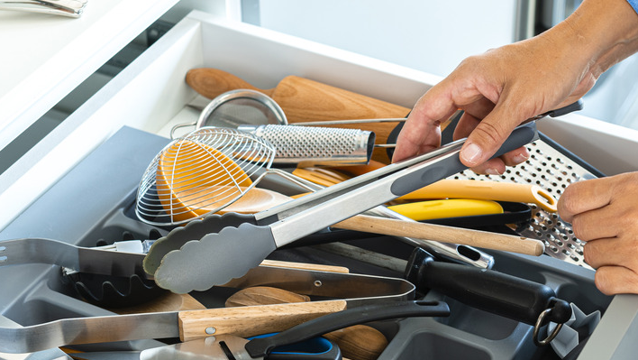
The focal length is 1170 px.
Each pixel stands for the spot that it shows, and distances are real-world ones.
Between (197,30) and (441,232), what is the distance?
38 centimetres

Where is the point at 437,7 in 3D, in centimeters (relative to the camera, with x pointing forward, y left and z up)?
(167, -17, 24)

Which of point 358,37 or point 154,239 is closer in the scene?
point 154,239

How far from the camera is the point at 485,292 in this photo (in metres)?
0.86

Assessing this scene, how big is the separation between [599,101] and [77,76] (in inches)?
55.1

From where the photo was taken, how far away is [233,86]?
44.5 inches

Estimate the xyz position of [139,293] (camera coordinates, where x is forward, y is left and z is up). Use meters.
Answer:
(0.90, 0.14, -0.09)

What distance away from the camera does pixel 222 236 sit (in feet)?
2.70

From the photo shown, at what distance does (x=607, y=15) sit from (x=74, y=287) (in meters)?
0.47

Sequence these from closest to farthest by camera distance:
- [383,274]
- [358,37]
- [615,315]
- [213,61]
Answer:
[615,315]
[383,274]
[213,61]
[358,37]

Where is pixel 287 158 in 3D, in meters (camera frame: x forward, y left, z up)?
(1.02, 0.03, 0.02)

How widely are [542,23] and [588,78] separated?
0.98m

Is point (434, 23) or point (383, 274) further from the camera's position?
point (434, 23)

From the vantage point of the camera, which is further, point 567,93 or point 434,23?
point 434,23

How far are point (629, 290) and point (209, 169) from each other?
0.37 m

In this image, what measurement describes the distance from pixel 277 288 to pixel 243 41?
1.08 feet

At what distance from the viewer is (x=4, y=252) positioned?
88 centimetres

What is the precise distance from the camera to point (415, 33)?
1653mm

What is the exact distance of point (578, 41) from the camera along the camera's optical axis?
942 mm

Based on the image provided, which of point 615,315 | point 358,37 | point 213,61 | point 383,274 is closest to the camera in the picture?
point 615,315

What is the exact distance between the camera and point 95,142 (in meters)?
1.05

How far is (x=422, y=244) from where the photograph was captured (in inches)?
36.2

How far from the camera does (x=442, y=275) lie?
0.87 m
